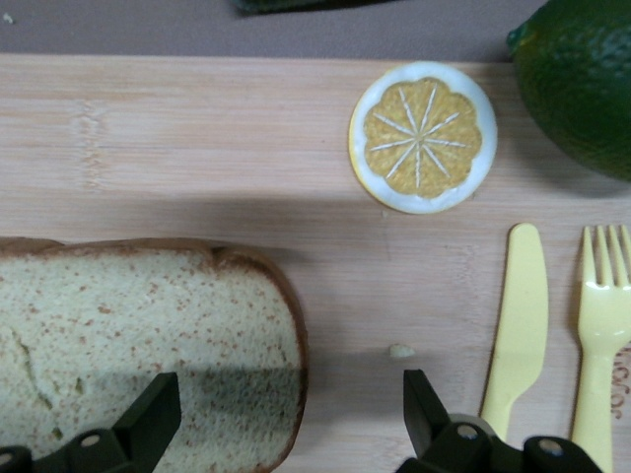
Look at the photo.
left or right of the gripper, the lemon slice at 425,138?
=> Looks like right.
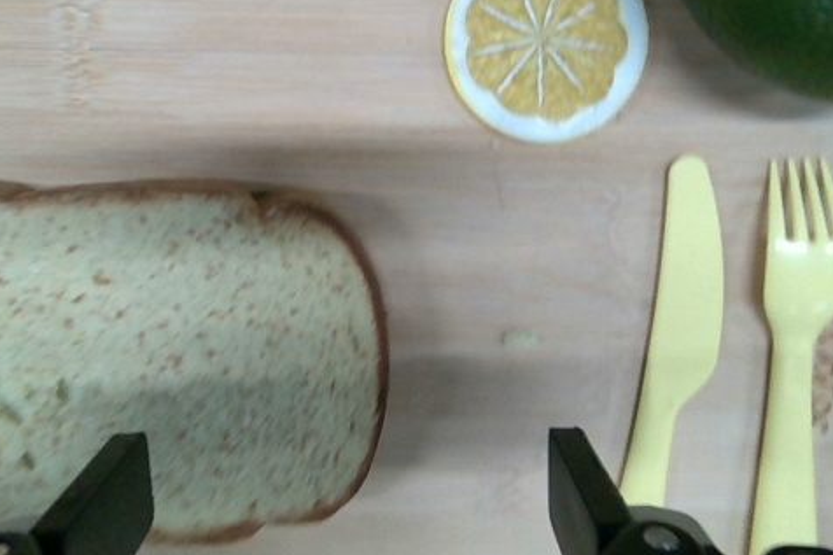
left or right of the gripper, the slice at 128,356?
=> Looks like left.
